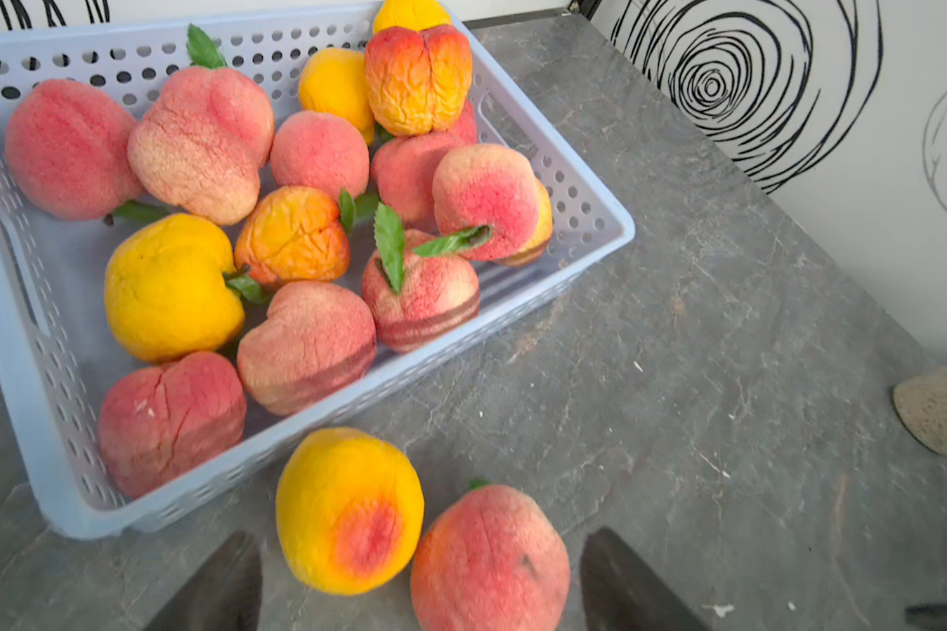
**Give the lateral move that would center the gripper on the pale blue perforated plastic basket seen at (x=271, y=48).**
left: 10.8 cm

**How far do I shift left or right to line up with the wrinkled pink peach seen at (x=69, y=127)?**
left: 18.7 cm

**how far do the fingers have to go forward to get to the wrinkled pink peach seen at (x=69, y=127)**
19.8 cm

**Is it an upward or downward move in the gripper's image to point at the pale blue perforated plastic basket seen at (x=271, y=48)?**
up

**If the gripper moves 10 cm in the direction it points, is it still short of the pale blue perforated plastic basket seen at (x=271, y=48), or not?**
yes

